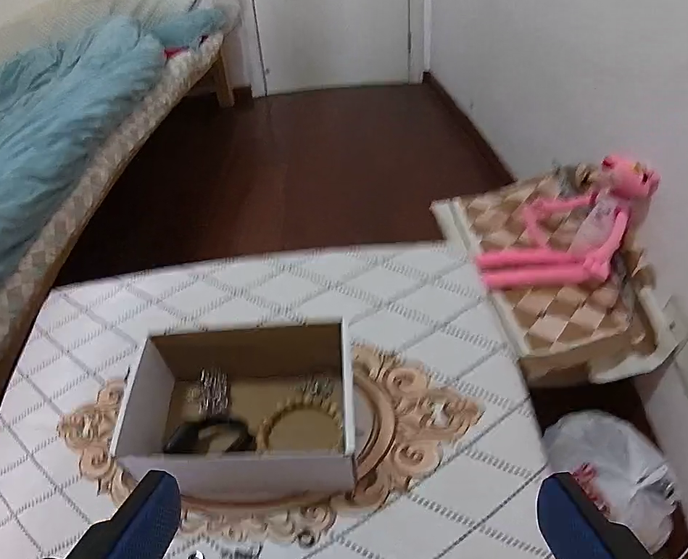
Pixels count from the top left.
Determine whether pixel (383, 125) is located at a distance greater than 130 inches from the camera. Answer: No.
Determine whether pixel (617, 487) is located at a distance greater than 50 inches from the camera. Answer: No.
Determine whether pixel (85, 167) is located at a distance greater than 50 inches from the camera. Answer: No.
Determine whether pixel (283, 42) is located at a distance greater than 60 inches from the camera. Answer: Yes.
Determine whether pixel (494, 243) is located at a distance greater than 60 inches from the camera. Answer: No.
Determine whether pixel (425, 467) is located at a distance greater than 8 inches from the camera. Answer: Yes.
